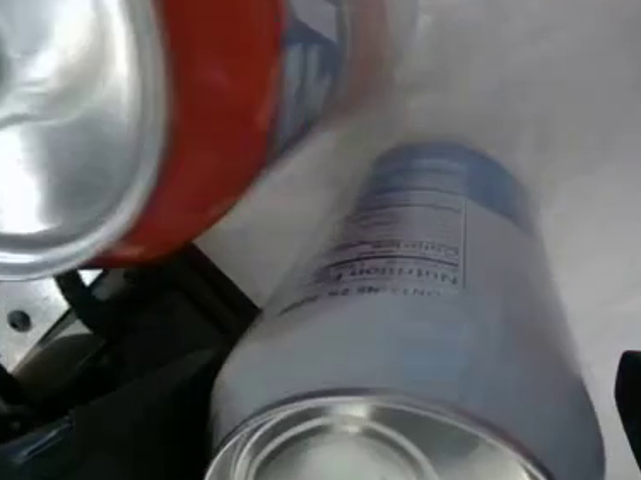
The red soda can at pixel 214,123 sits 2.5 in from the gripper's fingertips.
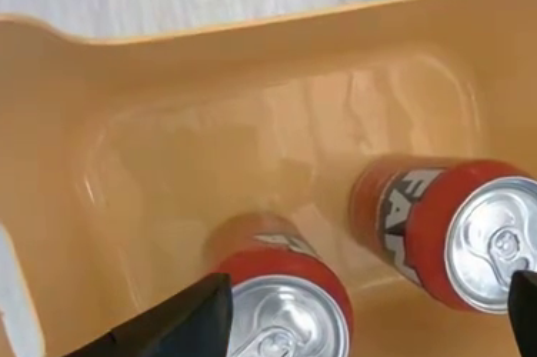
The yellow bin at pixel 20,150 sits 6.7 in from the gripper's fingertips.
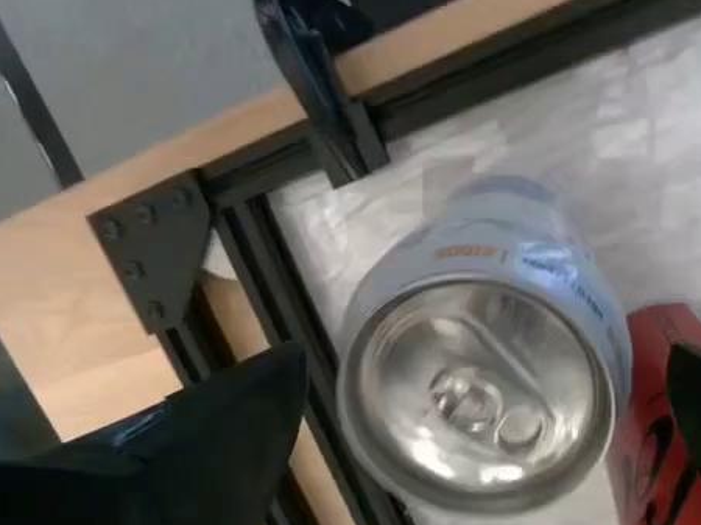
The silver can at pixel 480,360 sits 0.3 in from the gripper's fingertips.
